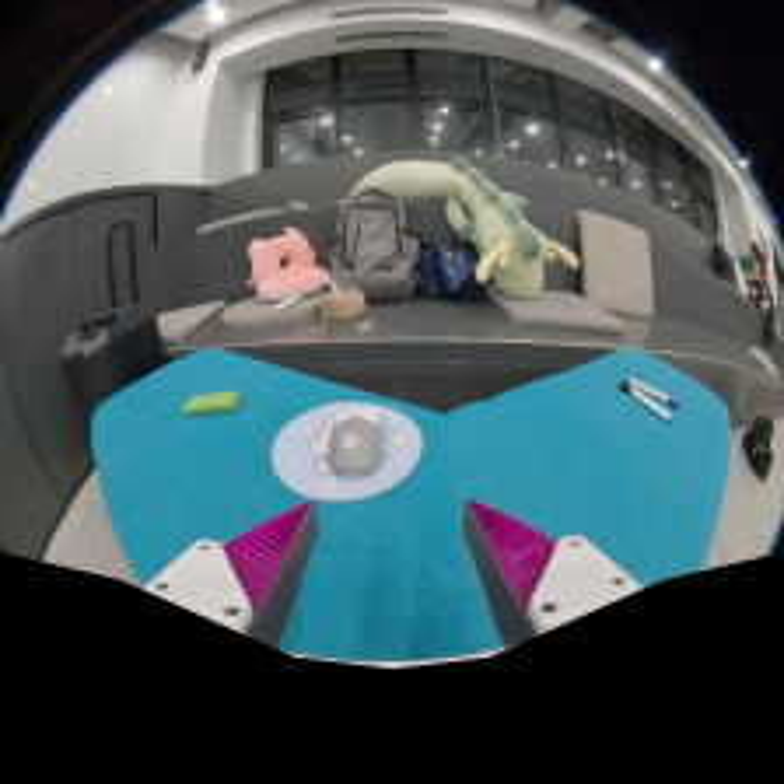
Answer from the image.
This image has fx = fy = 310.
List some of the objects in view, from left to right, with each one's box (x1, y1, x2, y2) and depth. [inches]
- beige cushion: [158, 301, 228, 346]; 35.4 in
- green eraser: [182, 392, 242, 416]; 18.4 in
- pink plush pillow: [248, 228, 326, 301]; 45.1 in
- round blue mouse pad: [270, 402, 424, 500]; 14.8 in
- gray computer mouse: [326, 416, 385, 476]; 13.3 in
- gray backpack: [329, 189, 420, 301]; 40.3 in
- green dragon plush toy: [350, 158, 578, 298]; 34.0 in
- beige cushion: [486, 284, 626, 336]; 35.6 in
- beige cushion: [578, 210, 654, 318]; 39.9 in

